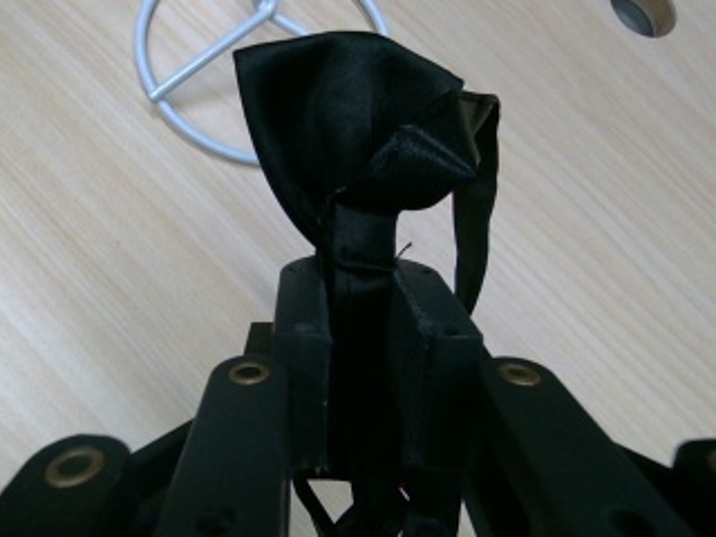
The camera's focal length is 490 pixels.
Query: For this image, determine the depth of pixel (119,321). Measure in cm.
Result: About 21 cm from the camera.
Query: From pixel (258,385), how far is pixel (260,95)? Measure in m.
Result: About 0.05 m, straight-line.
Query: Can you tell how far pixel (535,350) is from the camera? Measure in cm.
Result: It's about 26 cm away.
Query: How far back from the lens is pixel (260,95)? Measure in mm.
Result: Roughly 91 mm from the viewpoint.
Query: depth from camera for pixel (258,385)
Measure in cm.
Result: Approximately 7 cm.
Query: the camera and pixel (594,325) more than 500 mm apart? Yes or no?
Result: No.
